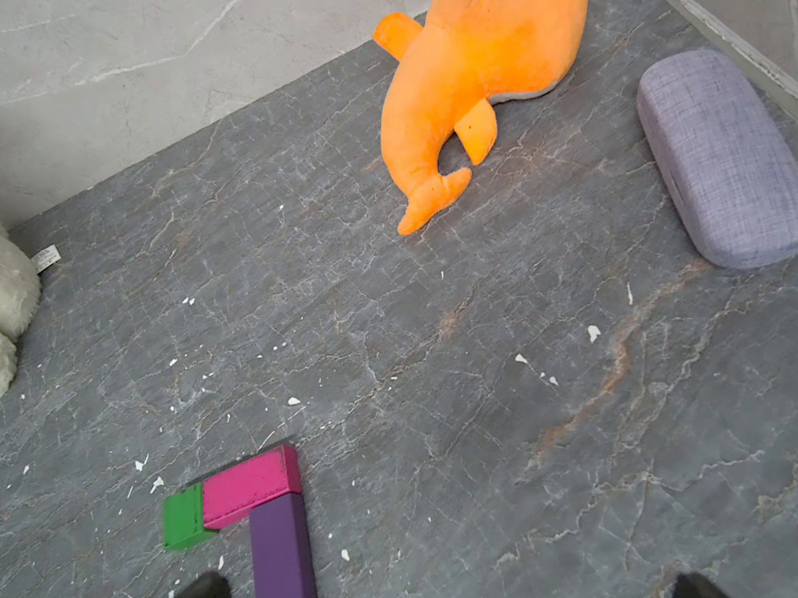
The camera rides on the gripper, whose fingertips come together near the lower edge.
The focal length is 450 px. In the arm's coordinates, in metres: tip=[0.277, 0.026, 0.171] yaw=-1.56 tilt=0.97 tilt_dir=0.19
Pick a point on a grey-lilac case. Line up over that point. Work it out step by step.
Grey-lilac case: at (723, 157)
Where the gripper would land: (538, 590)
Gap right in the picture: about 0.128 m
Gap up in the picture: about 0.210 m
Picture right, in the arm's axes = (cos(yaw), sin(yaw)) = (cos(-1.56), sin(-1.56)) = (0.011, -1.000)
Picture up, in the arm's axes = (-sin(yaw), cos(yaw)) = (1.000, 0.011)
Move = gap right * picture right + gap up * picture up = 0.128 * (0.011, -1.000) + 0.210 * (1.000, 0.011) = (0.211, -0.126) m
Target = tip + move = (0.277, 0.026) + (0.211, -0.126) = (0.488, -0.100) m
Length of the move = sqrt(0.211^2 + (-0.126)^2) = 0.246 m
Lined up to begin with (within 0.02 m)? 0.246 >= 0.02, so no
